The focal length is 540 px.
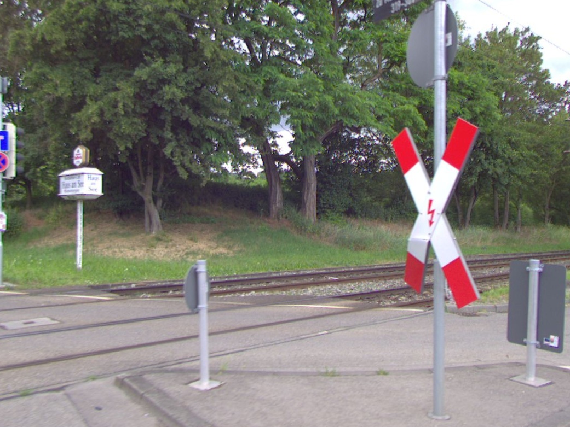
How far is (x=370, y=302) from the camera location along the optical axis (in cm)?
1064

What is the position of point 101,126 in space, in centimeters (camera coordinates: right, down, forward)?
(-595, -273, 1733)

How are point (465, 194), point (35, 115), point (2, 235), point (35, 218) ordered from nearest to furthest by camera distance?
point (35, 115), point (2, 235), point (35, 218), point (465, 194)

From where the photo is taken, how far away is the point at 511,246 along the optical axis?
1221 inches

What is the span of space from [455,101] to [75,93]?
59.3 ft

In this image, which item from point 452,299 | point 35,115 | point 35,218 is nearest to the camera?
point 452,299

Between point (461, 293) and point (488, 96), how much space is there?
62.9 ft

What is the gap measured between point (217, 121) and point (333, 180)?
921 cm

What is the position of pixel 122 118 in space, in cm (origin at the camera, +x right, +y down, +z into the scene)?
(-518, -294, 1715)

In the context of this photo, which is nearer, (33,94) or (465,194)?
(33,94)

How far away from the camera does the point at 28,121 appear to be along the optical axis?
22.5 metres

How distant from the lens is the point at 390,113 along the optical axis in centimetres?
2483

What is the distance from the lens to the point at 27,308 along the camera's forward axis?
8.75 m

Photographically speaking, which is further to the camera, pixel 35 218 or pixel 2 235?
pixel 35 218

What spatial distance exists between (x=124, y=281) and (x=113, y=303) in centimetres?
378

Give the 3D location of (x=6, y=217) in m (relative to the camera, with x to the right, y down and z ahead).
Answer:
(-12.01, 0.19, 22.92)

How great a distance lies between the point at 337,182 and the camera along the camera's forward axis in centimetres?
2722

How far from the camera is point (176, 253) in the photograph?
19257 millimetres

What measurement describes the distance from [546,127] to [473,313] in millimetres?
34471

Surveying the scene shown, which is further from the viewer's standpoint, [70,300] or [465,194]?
[465,194]

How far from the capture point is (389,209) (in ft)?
103

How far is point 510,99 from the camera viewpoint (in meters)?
37.7

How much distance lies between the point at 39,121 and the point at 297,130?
993cm
